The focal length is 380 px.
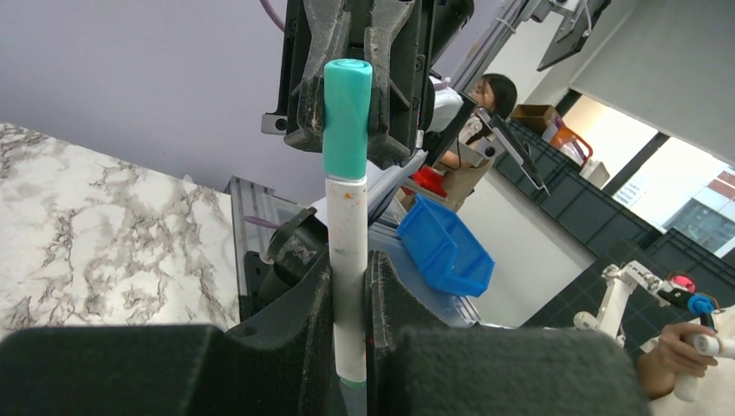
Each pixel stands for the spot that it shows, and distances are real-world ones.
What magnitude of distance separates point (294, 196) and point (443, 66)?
0.40 metres

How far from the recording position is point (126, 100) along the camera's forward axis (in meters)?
0.58

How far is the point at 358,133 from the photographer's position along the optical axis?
10.0cm

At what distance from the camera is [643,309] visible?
5.489ft

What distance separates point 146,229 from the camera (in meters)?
0.50

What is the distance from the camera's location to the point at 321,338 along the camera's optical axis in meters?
0.09

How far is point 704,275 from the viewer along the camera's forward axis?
1.65 meters

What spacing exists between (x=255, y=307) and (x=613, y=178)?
8.319 ft

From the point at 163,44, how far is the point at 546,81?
2762mm

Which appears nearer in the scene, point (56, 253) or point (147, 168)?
point (56, 253)

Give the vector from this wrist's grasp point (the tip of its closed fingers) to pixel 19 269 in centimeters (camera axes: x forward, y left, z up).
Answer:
(21.5, 33.7, -3.7)

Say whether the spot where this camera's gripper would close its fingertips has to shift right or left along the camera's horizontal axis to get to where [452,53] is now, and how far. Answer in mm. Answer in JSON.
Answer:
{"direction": "right", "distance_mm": 164}

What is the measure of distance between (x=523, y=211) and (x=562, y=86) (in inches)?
42.82

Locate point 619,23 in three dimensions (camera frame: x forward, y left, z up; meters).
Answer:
(2.595, -1.735, 1.320)

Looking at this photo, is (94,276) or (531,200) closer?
(94,276)

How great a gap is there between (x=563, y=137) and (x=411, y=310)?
2.65 m

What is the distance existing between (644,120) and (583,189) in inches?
25.88

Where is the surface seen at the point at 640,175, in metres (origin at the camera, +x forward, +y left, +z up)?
(2.269, -1.648, 0.227)

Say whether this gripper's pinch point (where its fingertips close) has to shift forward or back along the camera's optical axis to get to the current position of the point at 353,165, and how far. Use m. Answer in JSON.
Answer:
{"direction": "back", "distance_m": 0.044}

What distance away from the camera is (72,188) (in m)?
0.48

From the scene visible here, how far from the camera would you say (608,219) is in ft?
6.58

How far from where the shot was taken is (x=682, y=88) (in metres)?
2.18

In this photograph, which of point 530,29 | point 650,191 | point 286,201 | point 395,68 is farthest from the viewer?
point 530,29

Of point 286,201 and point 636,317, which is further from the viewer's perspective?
point 636,317

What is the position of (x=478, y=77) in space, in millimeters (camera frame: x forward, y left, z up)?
(725, -209, 262)

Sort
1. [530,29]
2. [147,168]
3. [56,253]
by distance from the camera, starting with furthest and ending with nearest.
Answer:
[530,29] > [147,168] > [56,253]

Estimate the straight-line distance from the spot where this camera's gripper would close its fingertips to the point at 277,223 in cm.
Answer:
57.3
